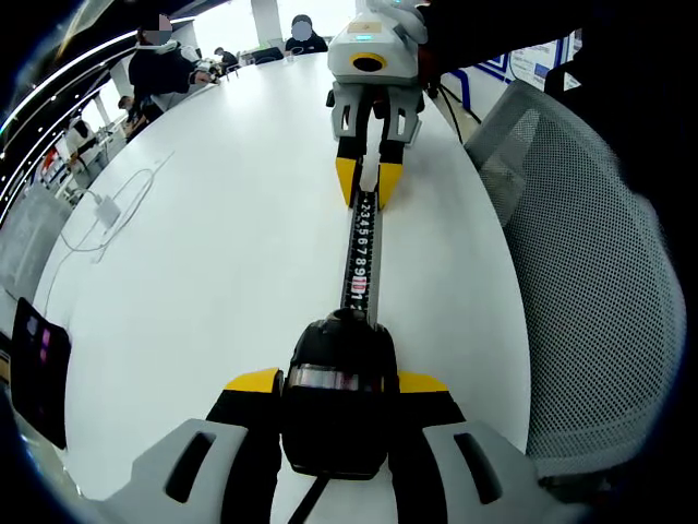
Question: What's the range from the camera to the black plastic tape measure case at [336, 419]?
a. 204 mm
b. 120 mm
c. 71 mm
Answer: c. 71 mm

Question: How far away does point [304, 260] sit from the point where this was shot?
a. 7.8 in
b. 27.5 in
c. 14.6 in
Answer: a. 7.8 in

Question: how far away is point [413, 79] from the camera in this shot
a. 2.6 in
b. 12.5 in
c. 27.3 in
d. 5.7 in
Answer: d. 5.7 in

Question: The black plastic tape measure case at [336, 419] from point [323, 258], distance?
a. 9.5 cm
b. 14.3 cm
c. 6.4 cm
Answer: b. 14.3 cm

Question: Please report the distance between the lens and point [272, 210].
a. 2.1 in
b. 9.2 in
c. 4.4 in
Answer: b. 9.2 in

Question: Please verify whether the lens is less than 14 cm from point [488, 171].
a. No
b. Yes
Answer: a. No

